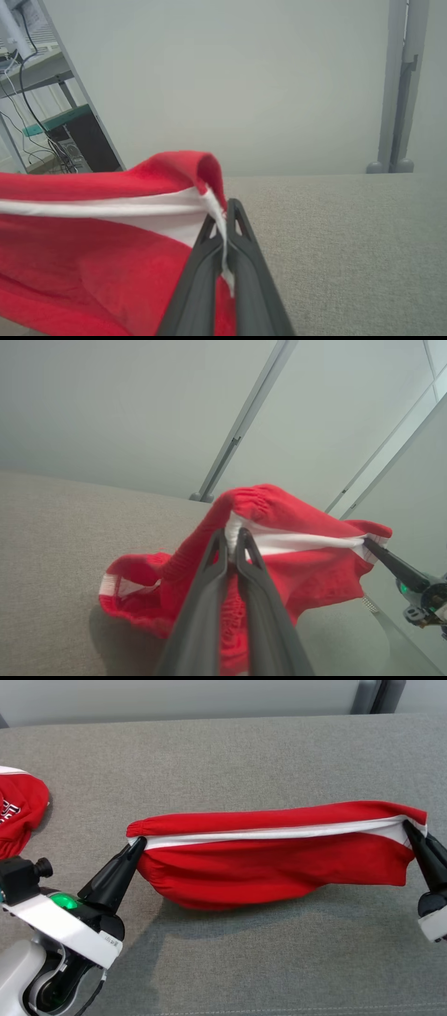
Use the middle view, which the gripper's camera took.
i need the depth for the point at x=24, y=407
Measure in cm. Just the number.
51.0
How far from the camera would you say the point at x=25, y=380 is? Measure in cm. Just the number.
48.5
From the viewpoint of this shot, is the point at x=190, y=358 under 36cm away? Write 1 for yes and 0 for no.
0
